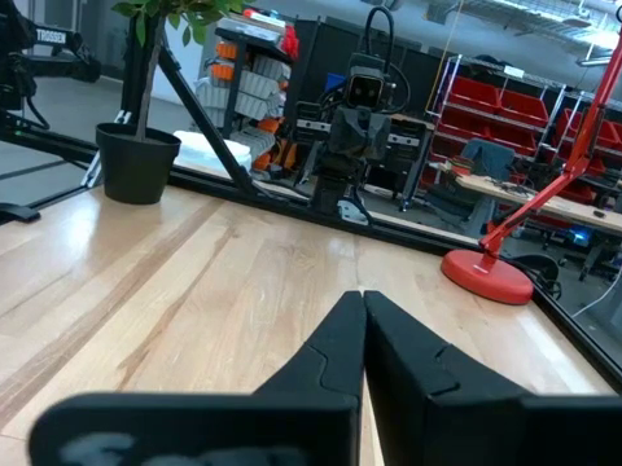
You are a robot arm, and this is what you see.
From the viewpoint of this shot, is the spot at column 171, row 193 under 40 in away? Yes
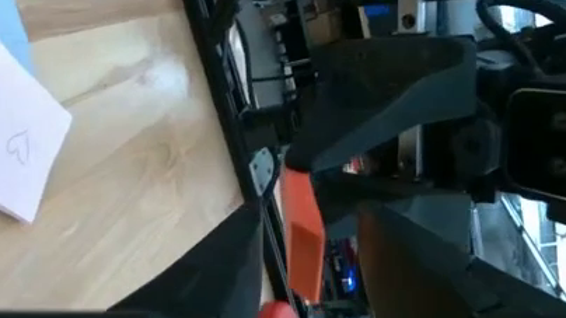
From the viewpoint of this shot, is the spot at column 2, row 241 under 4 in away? No
